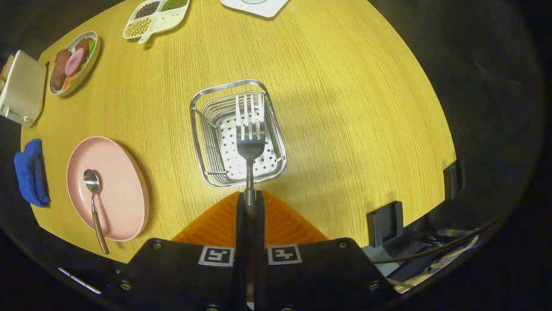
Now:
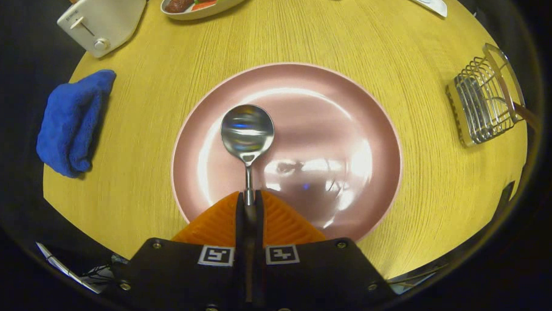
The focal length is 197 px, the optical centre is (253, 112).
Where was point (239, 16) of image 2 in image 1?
[91, 85]
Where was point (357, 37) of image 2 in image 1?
[143, 91]
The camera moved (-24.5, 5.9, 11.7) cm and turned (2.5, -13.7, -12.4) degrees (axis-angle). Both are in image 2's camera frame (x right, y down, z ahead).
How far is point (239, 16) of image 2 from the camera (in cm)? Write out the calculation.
Same point in image 1: (91, 85)
Lens distortion: too large to triangulate
Depth by eye ≈ 28.3 cm
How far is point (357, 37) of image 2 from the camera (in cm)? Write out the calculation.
Same point in image 1: (143, 91)
Lens distortion: too large to triangulate
Depth by eye ≈ 22.3 cm
